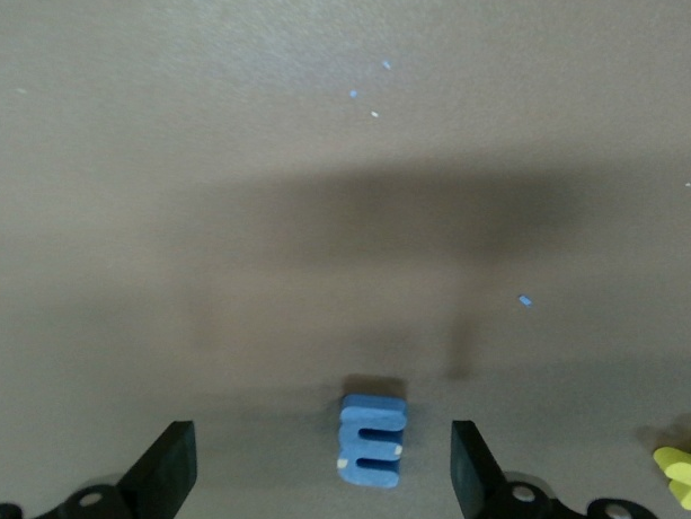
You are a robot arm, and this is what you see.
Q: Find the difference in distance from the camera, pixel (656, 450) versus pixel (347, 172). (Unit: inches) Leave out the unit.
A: 0.8
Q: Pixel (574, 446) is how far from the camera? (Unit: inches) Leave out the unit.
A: 6.3
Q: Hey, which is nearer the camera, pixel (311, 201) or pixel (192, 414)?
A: pixel (311, 201)
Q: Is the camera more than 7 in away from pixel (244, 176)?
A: no
